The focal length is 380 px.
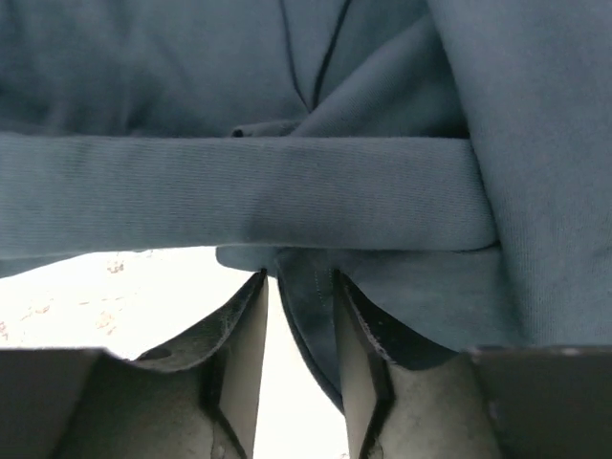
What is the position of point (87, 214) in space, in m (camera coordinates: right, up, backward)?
(-0.058, 0.004, -0.099)

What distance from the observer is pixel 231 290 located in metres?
0.17

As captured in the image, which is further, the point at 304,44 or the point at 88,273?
the point at 88,273

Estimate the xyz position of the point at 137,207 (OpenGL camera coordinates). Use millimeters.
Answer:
(-45, 6, -100)

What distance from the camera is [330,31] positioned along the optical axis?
5.44 inches

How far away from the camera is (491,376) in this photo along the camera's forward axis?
0.03 m

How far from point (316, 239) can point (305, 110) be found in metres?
0.06

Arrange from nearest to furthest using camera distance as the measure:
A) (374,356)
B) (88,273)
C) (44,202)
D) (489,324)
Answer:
(374,356), (44,202), (489,324), (88,273)

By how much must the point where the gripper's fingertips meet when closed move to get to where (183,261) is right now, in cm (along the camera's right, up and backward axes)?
(-5.5, 0.6, -2.5)

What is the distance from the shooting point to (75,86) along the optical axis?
151 mm

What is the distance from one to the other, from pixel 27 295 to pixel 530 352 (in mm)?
222

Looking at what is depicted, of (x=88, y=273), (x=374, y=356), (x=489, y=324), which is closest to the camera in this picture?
(x=374, y=356)

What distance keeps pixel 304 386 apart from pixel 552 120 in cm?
14.9

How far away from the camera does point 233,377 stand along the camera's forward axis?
75 millimetres

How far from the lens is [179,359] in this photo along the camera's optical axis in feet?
0.23

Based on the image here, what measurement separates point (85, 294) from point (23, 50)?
0.11 meters

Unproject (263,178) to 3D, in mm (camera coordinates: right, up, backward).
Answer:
(-11, 14, -103)

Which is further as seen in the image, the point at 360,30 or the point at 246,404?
the point at 360,30

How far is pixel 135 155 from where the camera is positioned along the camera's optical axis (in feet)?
0.33

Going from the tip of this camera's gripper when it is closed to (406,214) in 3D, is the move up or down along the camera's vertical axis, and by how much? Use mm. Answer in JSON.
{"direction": "up", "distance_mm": 25}

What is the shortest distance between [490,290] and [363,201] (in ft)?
0.20

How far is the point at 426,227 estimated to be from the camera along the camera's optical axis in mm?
109

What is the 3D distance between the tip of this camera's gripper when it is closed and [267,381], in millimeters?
65

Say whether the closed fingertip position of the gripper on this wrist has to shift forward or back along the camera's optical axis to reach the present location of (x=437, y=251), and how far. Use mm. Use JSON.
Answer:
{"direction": "back", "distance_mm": 31}

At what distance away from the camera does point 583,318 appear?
112 mm

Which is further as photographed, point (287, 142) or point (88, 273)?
point (88, 273)

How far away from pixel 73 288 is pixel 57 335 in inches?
1.11
